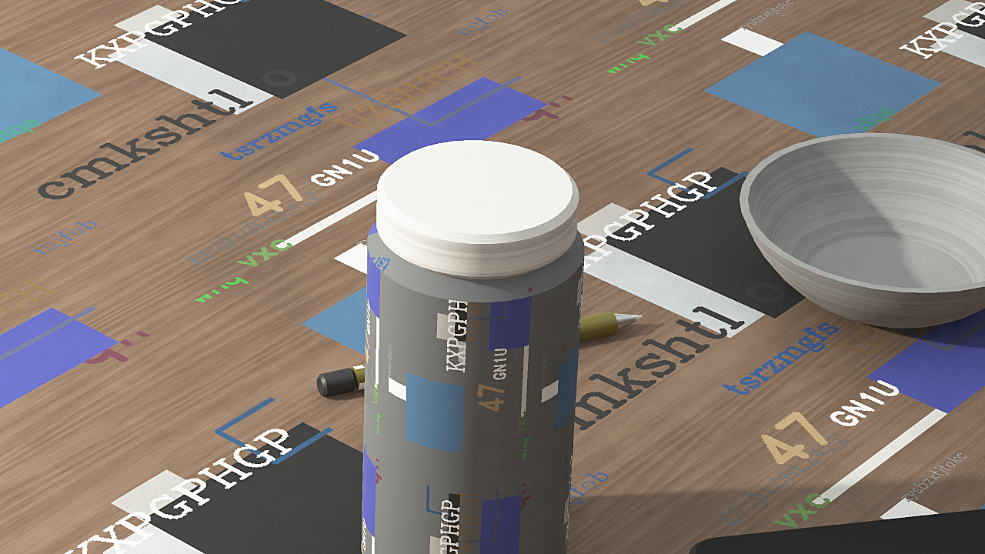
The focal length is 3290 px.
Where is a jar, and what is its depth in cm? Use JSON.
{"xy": [471, 352], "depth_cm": 95.6}
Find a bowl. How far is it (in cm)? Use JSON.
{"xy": [874, 225], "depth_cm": 121.1}
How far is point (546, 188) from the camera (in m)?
0.964
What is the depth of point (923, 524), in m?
1.048
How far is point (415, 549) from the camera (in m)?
0.997
